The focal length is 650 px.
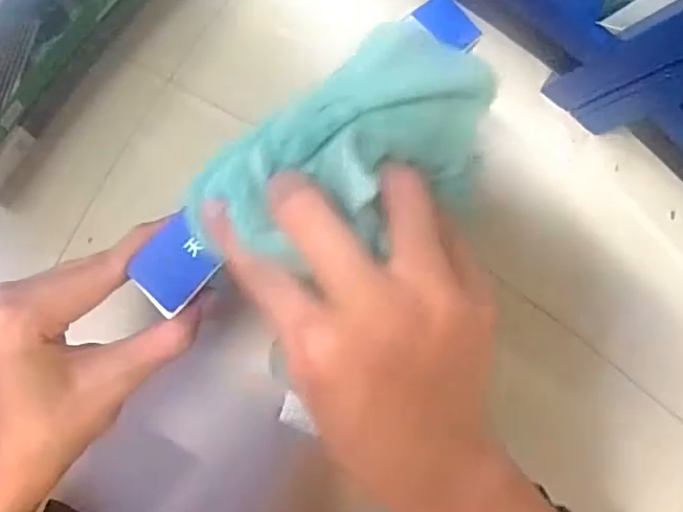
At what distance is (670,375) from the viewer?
1.910ft

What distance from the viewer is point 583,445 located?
1.857ft

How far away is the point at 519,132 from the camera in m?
0.573

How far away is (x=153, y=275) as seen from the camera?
27.3 centimetres

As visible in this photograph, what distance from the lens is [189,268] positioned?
278mm

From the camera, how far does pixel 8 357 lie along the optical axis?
24.3 cm

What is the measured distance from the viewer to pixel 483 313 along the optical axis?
9.63 inches

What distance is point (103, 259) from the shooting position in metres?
0.269

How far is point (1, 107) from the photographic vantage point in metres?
0.377
